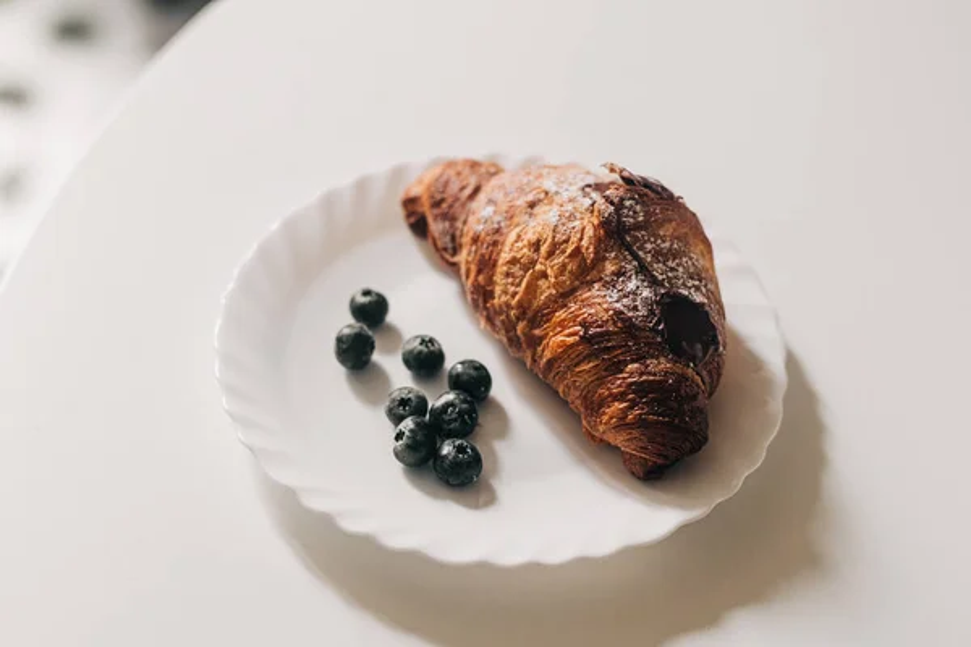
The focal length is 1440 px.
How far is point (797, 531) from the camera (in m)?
0.466
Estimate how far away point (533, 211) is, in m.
0.504
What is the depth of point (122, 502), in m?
0.479
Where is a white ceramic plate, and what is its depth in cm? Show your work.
Position in the image: (518, 416)
Edges: (217, 329), (737, 484)
Span in the image = √((737 − 217)² + (484 − 329)²) = 543 px
True span ≈ 18.5 cm
Depth = focal length × true span / span in the image = 1440 × 18.5 / 543 = 49.1 cm
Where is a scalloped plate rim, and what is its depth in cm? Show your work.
Position in the image: (423, 547)
Edges: (214, 363), (758, 465)
Span in the image = √((758 − 214)² + (465 − 363)²) = 553 px
True span ≈ 17.9 cm
Depth = focal length × true span / span in the image = 1440 × 17.9 / 553 = 46.6 cm
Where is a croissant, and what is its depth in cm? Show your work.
Position in the image: (589, 293)
Edges: (457, 160), (706, 439)
Span in the image = √((706 − 457)² + (439 − 160)²) = 374 px
True span ≈ 12.6 cm
Depth = focal length × true span / span in the image = 1440 × 12.6 / 374 = 48.5 cm
